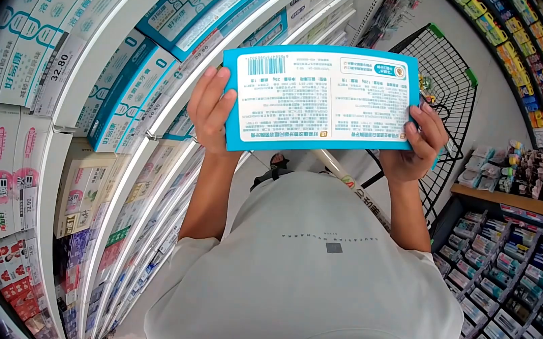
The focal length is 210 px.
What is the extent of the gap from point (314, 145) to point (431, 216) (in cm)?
175.5

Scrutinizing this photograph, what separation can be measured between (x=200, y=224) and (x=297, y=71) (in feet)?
0.90

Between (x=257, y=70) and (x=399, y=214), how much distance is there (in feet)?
0.99

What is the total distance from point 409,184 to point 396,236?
0.10m

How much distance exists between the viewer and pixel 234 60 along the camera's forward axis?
189mm

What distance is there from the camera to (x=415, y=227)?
11.19 inches

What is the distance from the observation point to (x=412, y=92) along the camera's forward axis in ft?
0.59

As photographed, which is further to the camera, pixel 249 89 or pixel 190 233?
pixel 190 233

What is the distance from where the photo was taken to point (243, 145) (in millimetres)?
215

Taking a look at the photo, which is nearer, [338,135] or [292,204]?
[338,135]

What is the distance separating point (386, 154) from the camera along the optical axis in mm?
247

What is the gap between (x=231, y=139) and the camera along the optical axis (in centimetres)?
21.3

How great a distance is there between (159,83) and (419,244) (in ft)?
1.77

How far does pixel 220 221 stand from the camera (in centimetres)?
34.9

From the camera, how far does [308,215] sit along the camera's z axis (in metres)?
0.28

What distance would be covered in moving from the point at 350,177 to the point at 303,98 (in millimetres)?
286

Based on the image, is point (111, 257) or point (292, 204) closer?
point (292, 204)

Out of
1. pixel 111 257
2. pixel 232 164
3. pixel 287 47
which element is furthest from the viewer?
pixel 111 257

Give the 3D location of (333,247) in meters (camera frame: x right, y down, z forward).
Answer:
(0.072, 0.091, 0.223)

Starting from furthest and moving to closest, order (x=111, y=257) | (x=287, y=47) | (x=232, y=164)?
(x=111, y=257)
(x=232, y=164)
(x=287, y=47)

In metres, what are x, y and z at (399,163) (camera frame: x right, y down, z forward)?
(0.164, -0.007, 0.229)

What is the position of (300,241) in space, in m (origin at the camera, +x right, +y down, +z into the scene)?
(0.033, 0.084, 0.230)

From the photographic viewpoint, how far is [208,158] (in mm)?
300
